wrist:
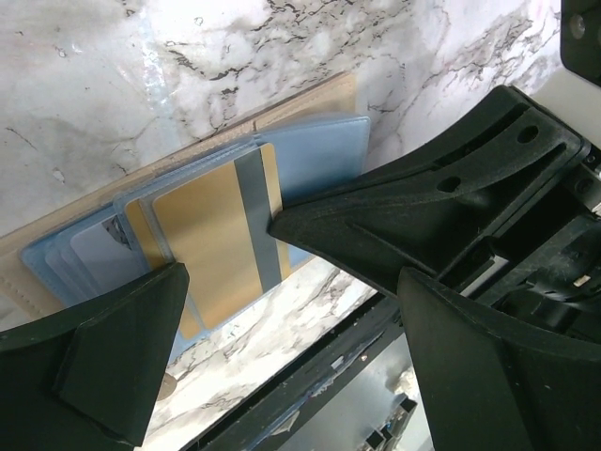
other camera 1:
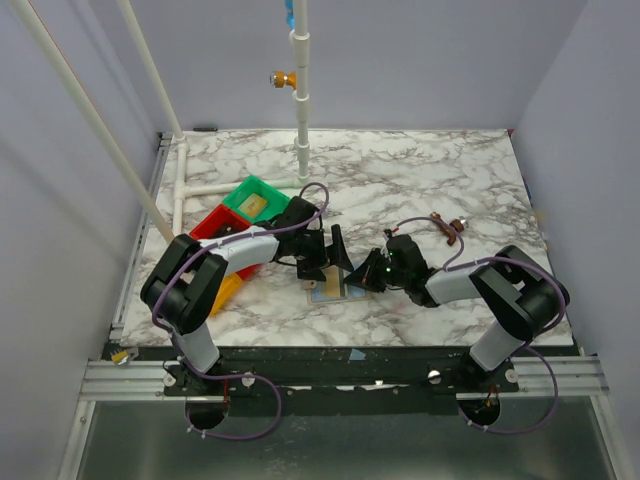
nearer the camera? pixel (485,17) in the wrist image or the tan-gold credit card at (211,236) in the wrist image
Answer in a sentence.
I'd say the tan-gold credit card at (211,236) in the wrist image.
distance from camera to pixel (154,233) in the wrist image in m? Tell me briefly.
0.134 meters or so.
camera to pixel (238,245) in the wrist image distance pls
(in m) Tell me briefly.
Roughly 0.167 meters from the viewpoint.
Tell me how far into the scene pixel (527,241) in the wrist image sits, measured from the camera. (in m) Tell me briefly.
Roughly 0.154 meters.
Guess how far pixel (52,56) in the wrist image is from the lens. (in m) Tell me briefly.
Maybe 0.095 meters.
